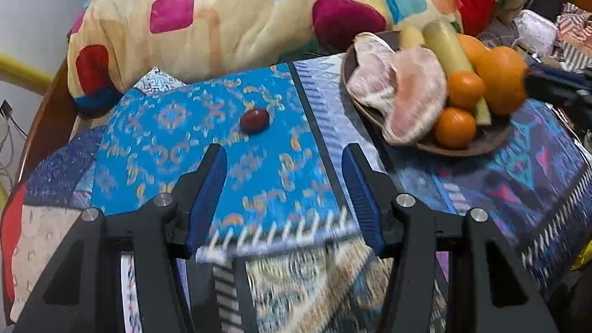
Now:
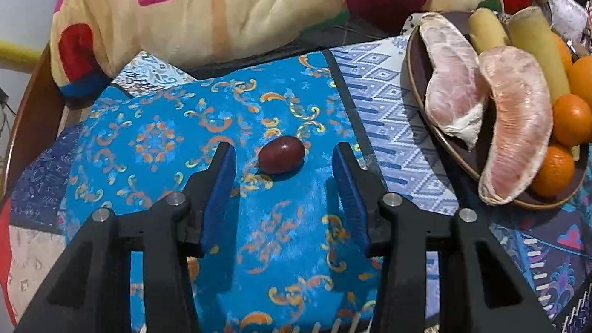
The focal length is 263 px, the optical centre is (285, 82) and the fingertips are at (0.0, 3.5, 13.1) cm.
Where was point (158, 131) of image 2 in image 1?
[175, 109]
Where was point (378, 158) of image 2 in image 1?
[319, 123]
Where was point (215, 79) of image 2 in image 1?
[213, 80]
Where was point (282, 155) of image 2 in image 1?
[255, 117]
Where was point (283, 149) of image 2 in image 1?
[256, 114]
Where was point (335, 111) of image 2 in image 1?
[292, 97]
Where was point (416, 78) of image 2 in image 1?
[346, 74]
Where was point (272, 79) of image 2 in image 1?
[251, 79]
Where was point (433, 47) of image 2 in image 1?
[361, 53]
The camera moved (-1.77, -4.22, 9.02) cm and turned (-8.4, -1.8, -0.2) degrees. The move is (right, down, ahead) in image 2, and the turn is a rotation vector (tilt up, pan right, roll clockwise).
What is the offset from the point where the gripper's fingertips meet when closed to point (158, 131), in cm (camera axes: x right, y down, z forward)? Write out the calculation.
Same point in image 1: (175, 109)
Lens distortion: noticeable, but triangulation still works here
Corrected for the turn = (175, 109) rotated by (8.4, 1.8, 0.2) degrees = (185, 70)
Shift in y = 70 - 131 = -61 px
Pixels from centre = 70 - 82 = -12 px
Depth = (focal length * move down - pixels from centre * move ahead) / shift = (263 * (-4.22) - (-12) * 9.02) / (-61) = (-1109.86 - (-108.24)) / (-61) = -1001.62 / (-61) = 16.4 cm
Right of the camera: about -8.8 cm
Down from the camera: about 3.3 cm
From the fingertips = (right, down, depth) - fingertips = (-8.8, 3.3, 16.4) - (0.0, 3.5, 13.1) = (-8.8, -0.2, 3.3) cm
Between the fingers? no
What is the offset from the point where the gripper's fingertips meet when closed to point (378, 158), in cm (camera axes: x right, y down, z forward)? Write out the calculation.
Same point in image 1: (319, 123)
Lens distortion: small
Corrected for the turn = (319, 123) rotated by (8.4, 1.8, 0.2) degrees = (327, 84)
Shift in y = 84 - 158 = -74 px
Pixels from centre = 84 - 82 = 2 px
Depth = (focal length * move down - pixels from centre * move ahead) / shift = (263 * (-4.22) - 2 * 9.02) / (-74) = (-1109.86 - 18.04) / (-74) = -1127.9 / (-74) = 15.2 cm
Right of the camera: about 5.9 cm
Down from the camera: about 4.8 cm
From the fingertips = (right, down, depth) - fingertips = (5.9, 4.8, 15.2) - (0.0, 3.5, 13.1) = (5.9, 1.3, 2.1) cm
Between the fingers? no
